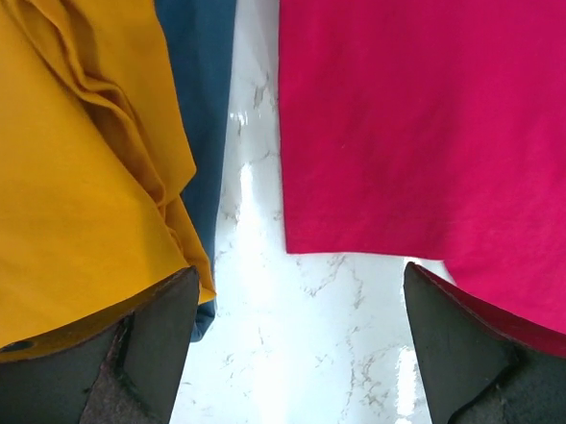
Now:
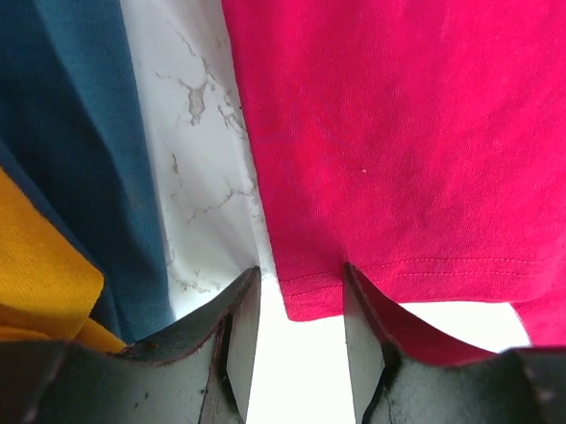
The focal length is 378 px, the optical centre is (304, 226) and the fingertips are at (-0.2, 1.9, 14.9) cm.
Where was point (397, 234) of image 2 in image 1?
[362, 195]
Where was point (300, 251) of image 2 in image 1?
[300, 198]
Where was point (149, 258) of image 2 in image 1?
[219, 174]
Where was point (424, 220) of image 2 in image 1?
[379, 187]
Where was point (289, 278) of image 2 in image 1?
[291, 218]
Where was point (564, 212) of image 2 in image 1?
[469, 188]
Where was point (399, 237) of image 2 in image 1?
[364, 198]
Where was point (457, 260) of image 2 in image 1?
[402, 218]
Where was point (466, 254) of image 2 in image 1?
[408, 214]
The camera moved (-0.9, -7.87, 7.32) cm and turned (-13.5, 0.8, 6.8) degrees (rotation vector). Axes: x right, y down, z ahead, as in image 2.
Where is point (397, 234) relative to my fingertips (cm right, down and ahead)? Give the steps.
In image 1: (362, 195)
Lens distortion: small
With the camera's turn undone = (362, 195) rotated by (13.5, -0.8, -6.8) degrees = (350, 95)
Disparity in y = 95 - 234 = -139 px
Pixels from centre = 95 - 226 = -131 px
Depth = (focal length * move down - pixels from centre * move ahead) / disparity = (378 * (-7.87) - (-131) * 7.32) / (-139) = (-2974.86 - (-958.92)) / (-139) = -2015.94 / (-139) = 14.5 cm
Right of the camera = (x - centre x) * depth / focal length = (397 - 304) * 14.5 / 378 = 3.6 cm
Down from the camera = (y - centre y) * depth / focal length = (234 - 226) * 14.5 / 378 = 0.3 cm
From the fingertips = (right, down, depth) - fingertips = (3.6, 0.3, 14.5) - (-0.2, 1.9, 14.9) = (3.8, -1.6, -0.4) cm
Between the fingers? maybe
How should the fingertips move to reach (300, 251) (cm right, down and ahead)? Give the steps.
In image 1: (300, 198)
Lens distortion: small
With the camera's turn undone = (300, 198) rotated by (13.5, -0.8, -6.8) degrees = (285, 106)
Disparity in y = 106 - 251 = -145 px
Pixels from centre = 106 - 226 = -120 px
Depth = (focal length * move down - pixels from centre * move ahead) / disparity = (378 * (-7.87) - (-120) * 7.32) / (-145) = (-2974.86 - (-878.4)) / (-145) = -2096.46 / (-145) = 14.5 cm
Right of the camera = (x - centre x) * depth / focal length = (300 - 304) * 14.5 / 378 = -0.2 cm
Down from the camera = (y - centre y) * depth / focal length = (251 - 226) * 14.5 / 378 = 1.0 cm
From the fingertips = (right, down, depth) - fingertips = (-0.2, 1.0, 14.5) - (-0.2, 1.9, 14.9) = (0.0, -0.9, -0.4) cm
Between the fingers? yes
